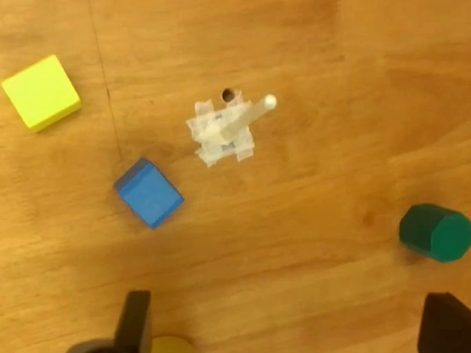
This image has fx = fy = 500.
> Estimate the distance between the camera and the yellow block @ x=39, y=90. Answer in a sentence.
That's 282mm.
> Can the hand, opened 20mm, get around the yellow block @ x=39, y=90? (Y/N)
N
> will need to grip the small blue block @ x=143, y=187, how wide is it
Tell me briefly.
About 39mm, judging by the image.
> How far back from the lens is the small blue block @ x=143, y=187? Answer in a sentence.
That's 314mm.
